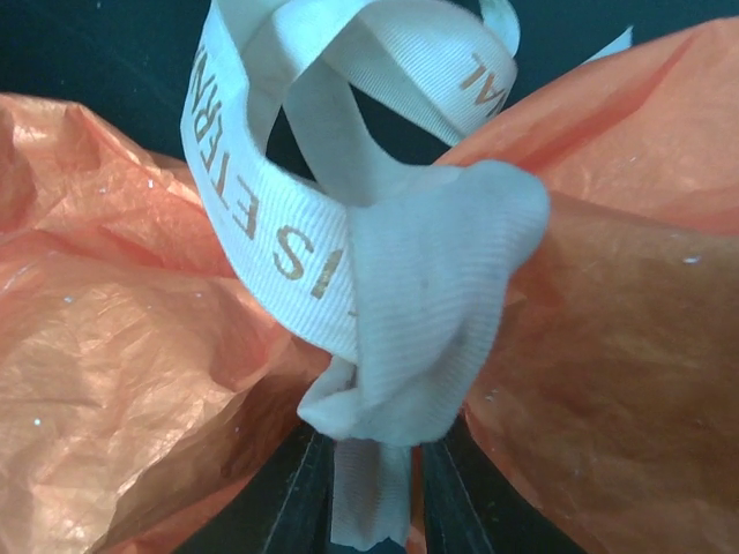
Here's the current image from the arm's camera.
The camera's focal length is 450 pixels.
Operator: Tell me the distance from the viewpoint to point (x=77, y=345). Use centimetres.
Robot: 8.3 centimetres
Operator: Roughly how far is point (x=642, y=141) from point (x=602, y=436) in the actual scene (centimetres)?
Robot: 9.8 centimetres
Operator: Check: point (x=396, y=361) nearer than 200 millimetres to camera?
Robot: yes
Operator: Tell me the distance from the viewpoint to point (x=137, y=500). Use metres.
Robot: 0.070 metres
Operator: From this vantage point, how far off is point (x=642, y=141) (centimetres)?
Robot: 15.1 centimetres
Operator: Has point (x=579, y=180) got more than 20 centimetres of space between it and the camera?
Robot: no
